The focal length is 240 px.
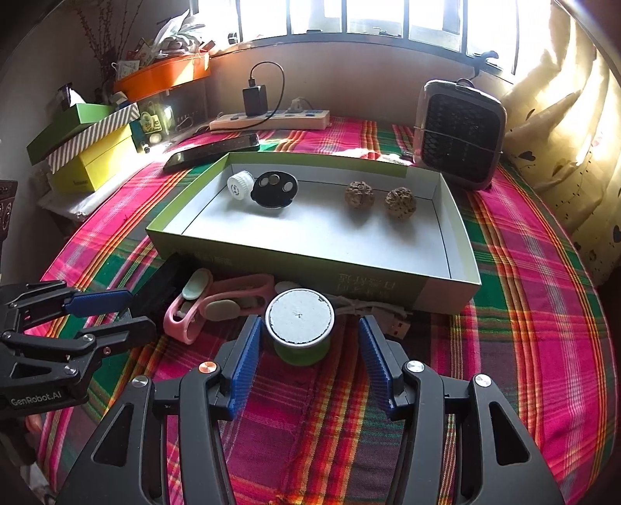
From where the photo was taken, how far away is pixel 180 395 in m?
0.061

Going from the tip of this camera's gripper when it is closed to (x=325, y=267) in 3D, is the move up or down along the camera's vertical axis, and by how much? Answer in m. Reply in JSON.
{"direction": "up", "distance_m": 0.033}

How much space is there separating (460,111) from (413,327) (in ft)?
0.809

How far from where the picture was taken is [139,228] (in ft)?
0.734

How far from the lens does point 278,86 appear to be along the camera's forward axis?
0.487 metres

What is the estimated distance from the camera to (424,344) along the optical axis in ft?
0.430

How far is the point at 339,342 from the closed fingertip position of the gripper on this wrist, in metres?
0.023

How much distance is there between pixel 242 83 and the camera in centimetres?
49.7

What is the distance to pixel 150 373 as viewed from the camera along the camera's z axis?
11.9cm

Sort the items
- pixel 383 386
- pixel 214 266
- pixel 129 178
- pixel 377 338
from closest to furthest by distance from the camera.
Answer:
pixel 383 386 → pixel 377 338 → pixel 214 266 → pixel 129 178

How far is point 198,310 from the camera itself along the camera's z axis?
134 mm

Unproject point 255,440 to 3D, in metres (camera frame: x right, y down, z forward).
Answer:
(-0.028, 0.094, 0.097)

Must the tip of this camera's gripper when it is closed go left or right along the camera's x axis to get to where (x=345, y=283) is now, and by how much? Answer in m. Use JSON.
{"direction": "right", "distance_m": 0.021}

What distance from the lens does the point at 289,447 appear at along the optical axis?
0.095 m

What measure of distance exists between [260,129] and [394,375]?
18.91 inches

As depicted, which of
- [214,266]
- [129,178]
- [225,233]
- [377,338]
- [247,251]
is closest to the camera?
[377,338]

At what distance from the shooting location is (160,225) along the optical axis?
0.172 m

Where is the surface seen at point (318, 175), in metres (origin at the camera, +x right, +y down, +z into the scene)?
(0.010, -0.092, 0.248)

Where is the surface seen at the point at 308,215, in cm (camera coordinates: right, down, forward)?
(0.0, -4.2, 21.7)

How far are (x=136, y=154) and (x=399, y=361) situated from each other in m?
0.613

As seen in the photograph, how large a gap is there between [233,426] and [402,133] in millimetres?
516

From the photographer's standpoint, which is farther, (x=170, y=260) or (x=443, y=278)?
(x=170, y=260)

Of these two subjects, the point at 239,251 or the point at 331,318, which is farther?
the point at 239,251

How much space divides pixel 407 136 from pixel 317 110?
190mm

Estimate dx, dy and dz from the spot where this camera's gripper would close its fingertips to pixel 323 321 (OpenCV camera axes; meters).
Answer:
(0.006, -0.007, -0.016)

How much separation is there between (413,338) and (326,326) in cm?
6.5
